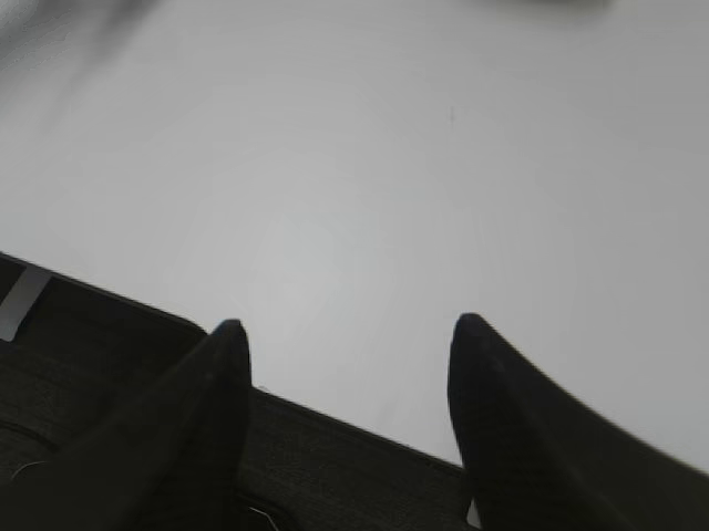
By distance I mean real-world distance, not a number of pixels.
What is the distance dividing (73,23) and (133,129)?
134 mm

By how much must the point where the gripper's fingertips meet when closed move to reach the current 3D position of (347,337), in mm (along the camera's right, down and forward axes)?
(-5, 30, 206)

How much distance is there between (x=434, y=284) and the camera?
34.0 cm

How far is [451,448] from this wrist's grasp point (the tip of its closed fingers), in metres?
0.20

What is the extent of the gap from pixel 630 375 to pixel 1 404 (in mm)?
1039

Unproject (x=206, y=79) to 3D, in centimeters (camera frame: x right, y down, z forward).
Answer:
(-11.7, -12.9, 42.4)

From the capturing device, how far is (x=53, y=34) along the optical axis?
451mm

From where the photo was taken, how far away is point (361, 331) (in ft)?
1.08

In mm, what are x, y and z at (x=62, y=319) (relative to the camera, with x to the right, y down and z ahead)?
(-555, 140, 1034)

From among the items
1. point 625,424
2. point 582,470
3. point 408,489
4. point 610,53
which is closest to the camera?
point 582,470

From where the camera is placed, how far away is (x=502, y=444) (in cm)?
8.8

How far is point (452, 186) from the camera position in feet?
1.22

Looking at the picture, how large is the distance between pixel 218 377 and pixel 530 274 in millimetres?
279

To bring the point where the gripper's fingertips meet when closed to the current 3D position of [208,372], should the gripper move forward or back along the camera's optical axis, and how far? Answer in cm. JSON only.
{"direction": "back", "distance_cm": 2.8}

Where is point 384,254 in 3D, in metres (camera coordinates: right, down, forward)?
(0.018, 0.006, 0.351)

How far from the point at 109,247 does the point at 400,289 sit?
19.3 centimetres

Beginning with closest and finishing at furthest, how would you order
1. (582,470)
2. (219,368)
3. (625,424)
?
(582,470), (219,368), (625,424)

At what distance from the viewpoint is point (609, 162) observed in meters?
0.38

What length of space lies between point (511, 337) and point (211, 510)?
25.9 centimetres

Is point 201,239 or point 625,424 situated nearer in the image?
point 625,424

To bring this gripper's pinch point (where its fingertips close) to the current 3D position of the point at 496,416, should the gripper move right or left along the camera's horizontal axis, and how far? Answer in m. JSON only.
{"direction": "right", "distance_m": 0.024}

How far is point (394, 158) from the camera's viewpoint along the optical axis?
38.4 centimetres

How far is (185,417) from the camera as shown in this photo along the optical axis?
0.08 metres

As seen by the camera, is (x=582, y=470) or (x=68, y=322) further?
(x=68, y=322)

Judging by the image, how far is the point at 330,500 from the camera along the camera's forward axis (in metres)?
0.89

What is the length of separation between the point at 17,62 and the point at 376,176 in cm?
30.8

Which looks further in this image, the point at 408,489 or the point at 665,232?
the point at 408,489
